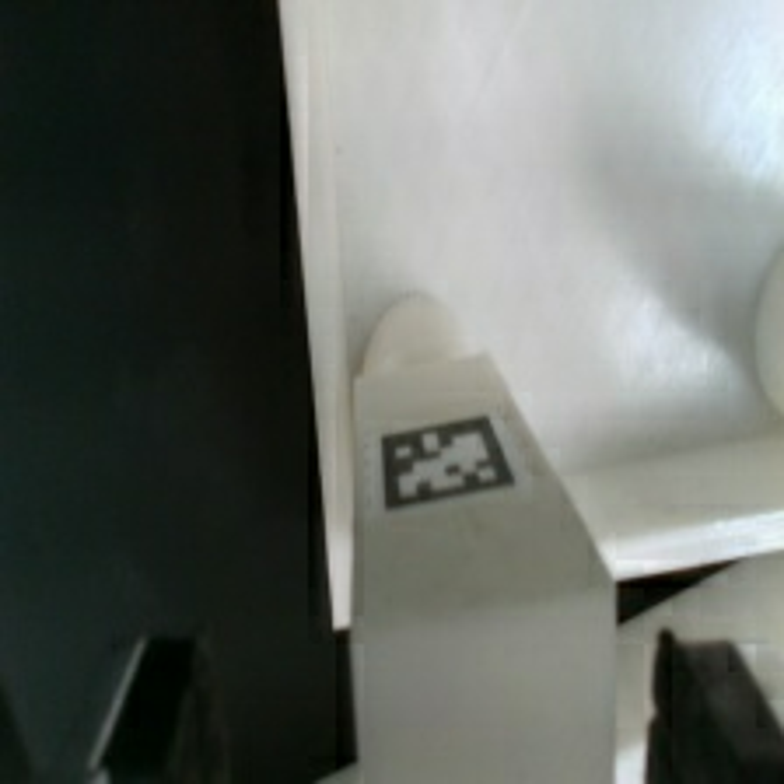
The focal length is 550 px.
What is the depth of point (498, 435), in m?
0.095
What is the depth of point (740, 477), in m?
0.153
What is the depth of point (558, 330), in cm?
15.7
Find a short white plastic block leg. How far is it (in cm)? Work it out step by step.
Location: (484, 638)
Opposite edges: (358, 570), (603, 570)
Apparent size = 603 - 358 = 245 px
Real size ≈ 3.0 cm
Depth = focal length · real size / apparent size = 550 · 3.0 / 245 = 6.7 cm
